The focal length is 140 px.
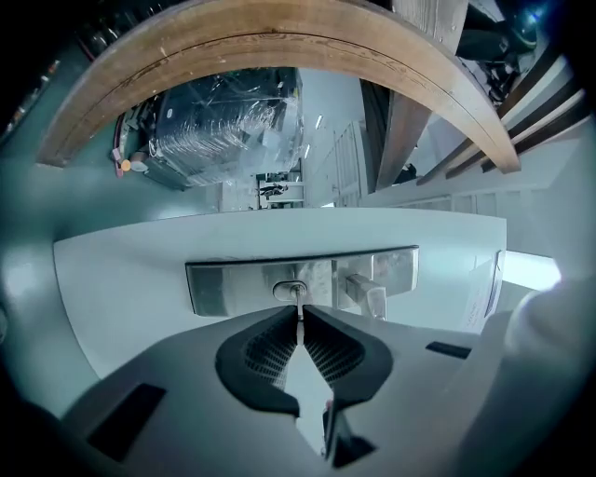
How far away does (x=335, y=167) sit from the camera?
302.6 centimetres

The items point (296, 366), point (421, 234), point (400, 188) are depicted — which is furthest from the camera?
point (400, 188)

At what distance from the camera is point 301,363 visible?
0.562ft

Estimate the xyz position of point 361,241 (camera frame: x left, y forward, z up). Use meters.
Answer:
(-0.084, 0.177, -0.004)

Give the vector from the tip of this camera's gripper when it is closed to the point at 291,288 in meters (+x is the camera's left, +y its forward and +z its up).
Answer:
(0.017, 0.047, -0.004)

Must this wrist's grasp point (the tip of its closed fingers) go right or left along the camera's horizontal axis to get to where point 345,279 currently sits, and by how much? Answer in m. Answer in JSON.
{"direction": "right", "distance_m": 0.050}

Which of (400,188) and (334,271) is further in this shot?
(400,188)

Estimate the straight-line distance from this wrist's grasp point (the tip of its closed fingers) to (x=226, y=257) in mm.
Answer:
108

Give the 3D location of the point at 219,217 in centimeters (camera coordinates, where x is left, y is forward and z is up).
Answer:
(9.4, 15.4, 2.5)

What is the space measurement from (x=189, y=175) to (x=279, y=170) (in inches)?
26.12

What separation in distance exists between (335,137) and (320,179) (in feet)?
4.539

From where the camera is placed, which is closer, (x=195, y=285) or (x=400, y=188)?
(x=195, y=285)

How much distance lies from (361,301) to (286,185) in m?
5.565

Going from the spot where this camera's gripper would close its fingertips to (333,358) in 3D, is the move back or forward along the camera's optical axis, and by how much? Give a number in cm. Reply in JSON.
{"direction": "back", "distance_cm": 4.1}

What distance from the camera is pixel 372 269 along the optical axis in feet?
0.566

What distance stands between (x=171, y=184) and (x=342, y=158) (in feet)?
9.787

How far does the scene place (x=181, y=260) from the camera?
147 millimetres

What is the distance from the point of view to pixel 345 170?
8.785 feet

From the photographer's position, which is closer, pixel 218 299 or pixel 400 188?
pixel 218 299

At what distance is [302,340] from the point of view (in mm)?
97

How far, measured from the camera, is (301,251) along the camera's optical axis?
16.7 cm

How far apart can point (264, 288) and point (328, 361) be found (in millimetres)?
104

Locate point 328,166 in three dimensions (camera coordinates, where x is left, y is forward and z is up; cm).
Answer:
(-77.7, 340.6, 190.2)

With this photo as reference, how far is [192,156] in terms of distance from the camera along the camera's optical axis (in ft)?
2.025

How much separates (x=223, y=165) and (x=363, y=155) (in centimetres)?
217.6

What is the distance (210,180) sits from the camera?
0.950 metres

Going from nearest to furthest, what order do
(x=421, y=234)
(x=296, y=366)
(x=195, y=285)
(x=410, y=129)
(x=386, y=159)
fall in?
1. (x=195, y=285)
2. (x=296, y=366)
3. (x=421, y=234)
4. (x=410, y=129)
5. (x=386, y=159)
